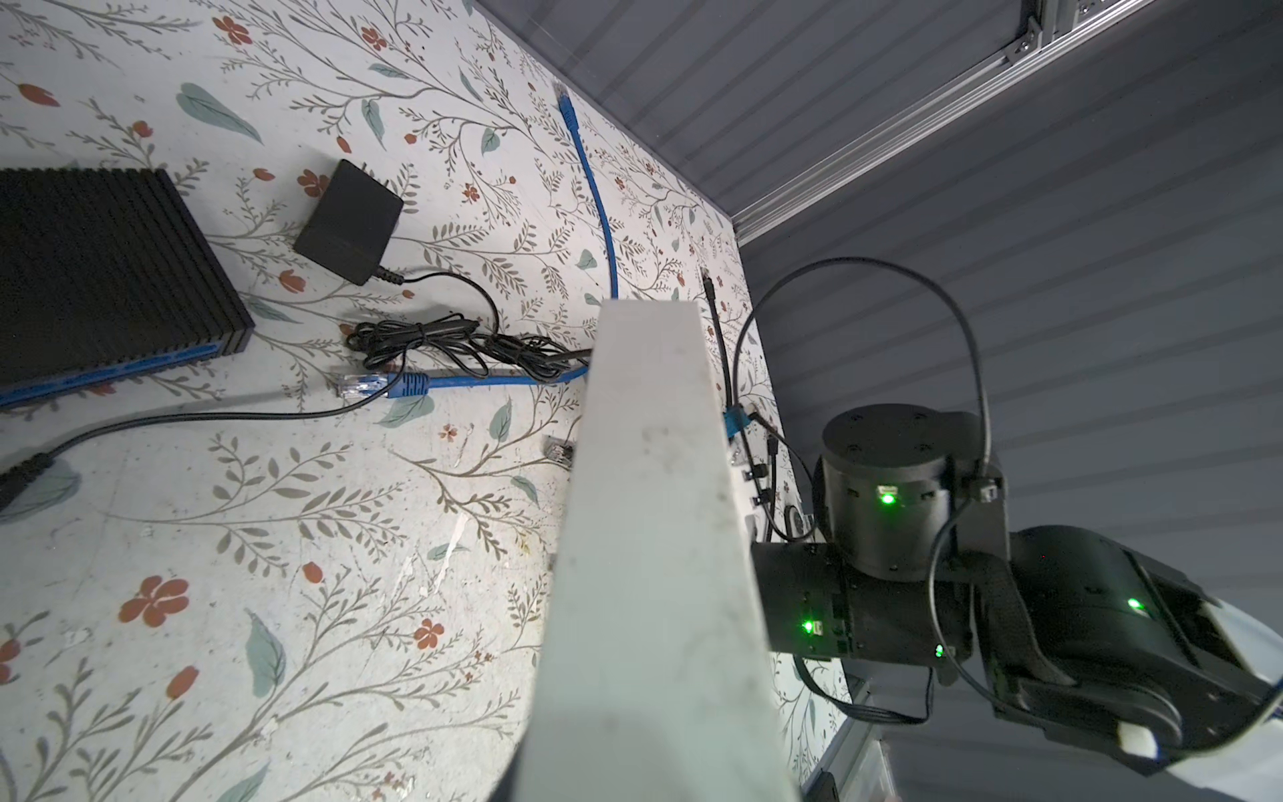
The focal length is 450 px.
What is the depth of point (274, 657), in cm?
18.4
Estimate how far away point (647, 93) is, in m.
0.568
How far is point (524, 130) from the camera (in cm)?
40.9
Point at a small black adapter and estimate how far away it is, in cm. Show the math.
Location: (345, 235)
Endpoints: (328, 269), (377, 181)
Size in pixels = sqrt((377 - 328)**2 + (269 - 181)**2) = 101 px
Physical size ~ 5.3 cm
Depth = focal length * physical size / size in pixels = 450 * 5.3 / 101 = 23.6 cm
